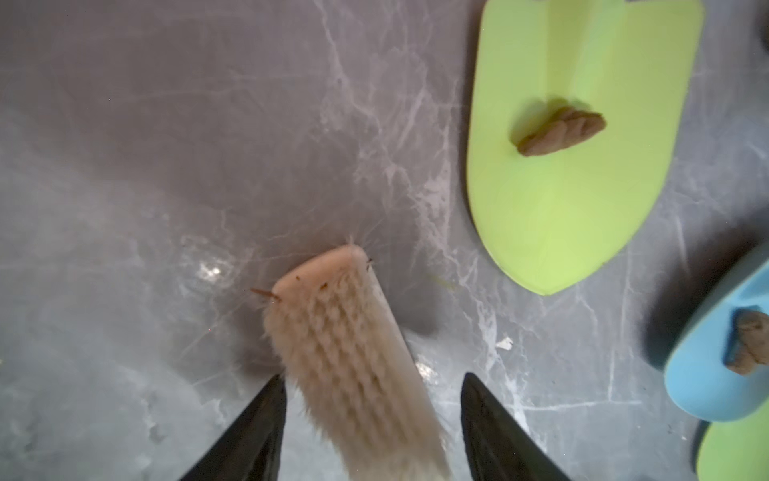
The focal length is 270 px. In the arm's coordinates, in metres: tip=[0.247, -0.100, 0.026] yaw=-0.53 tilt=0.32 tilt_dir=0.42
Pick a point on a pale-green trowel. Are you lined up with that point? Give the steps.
Pale-green trowel: pixel (582, 166)
Going straight down, the gripper lands at: (370, 364)
Gap right in the picture ~ 0.077 m
Gap up in the picture ~ 0.072 m
Picture right, in the arm's axes = (cos(yaw), sin(yaw)) = (cos(-0.53), sin(-0.53)) = (0.863, -0.506)
Picture up, in the arm's axes = (-sin(yaw), cos(yaw)) = (0.506, 0.863)
Move = gap right * picture right + gap up * picture up = 0.077 * (0.863, -0.506) + 0.072 * (0.506, 0.863) = (0.103, 0.023) m
Target = tip + move = (0.247, -0.100) + (0.103, 0.023) = (0.350, -0.077) m
Distance to move = sqrt(0.103**2 + 0.023**2) = 0.106 m
Lined up (within 0.02 m)? 0.106 >= 0.02, so no
